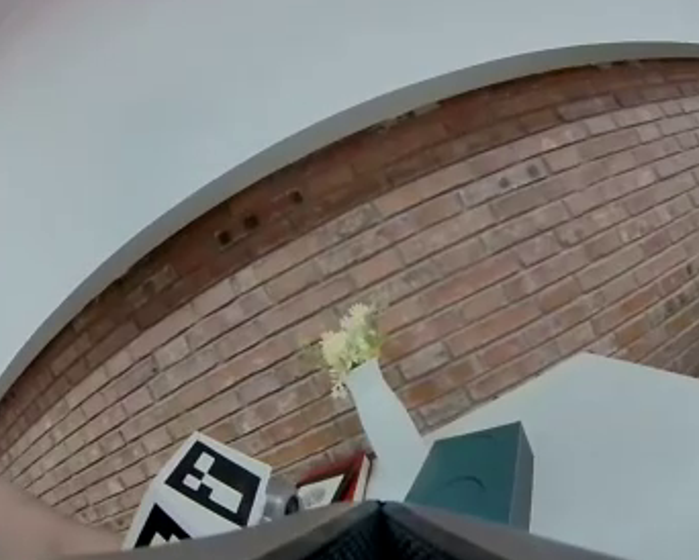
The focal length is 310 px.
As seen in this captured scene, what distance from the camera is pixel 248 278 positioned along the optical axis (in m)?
0.710

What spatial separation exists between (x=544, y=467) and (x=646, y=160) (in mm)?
888

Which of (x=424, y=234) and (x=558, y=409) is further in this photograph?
(x=424, y=234)

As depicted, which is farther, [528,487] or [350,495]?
[350,495]

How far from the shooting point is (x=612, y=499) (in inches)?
8.51

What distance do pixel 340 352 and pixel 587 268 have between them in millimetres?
627

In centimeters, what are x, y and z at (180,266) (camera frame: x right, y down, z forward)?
(-41.2, -4.4, 73.2)

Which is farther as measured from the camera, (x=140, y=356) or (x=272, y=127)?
(x=140, y=356)

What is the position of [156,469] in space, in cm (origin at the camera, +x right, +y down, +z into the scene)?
(-56.1, 49.4, 69.4)

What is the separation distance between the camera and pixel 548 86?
0.684m

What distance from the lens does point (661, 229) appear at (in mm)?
619

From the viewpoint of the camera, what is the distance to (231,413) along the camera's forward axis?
2.246 feet

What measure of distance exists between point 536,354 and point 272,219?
68.6 cm

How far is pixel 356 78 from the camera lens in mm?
585

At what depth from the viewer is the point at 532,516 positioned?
0.263m

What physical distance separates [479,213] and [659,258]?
542 millimetres

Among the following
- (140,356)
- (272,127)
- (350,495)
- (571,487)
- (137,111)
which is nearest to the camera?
(571,487)

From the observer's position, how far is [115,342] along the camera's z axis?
738 millimetres

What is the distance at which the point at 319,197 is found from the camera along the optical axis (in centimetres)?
71.0

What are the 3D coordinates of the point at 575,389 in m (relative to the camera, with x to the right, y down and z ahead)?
(0.441, 0.197, 0.480)

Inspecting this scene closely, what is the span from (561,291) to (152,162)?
0.953 meters

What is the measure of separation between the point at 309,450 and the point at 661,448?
683 mm

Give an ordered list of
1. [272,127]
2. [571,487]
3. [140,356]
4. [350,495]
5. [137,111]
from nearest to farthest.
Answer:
[571,487] → [350,495] → [272,127] → [137,111] → [140,356]
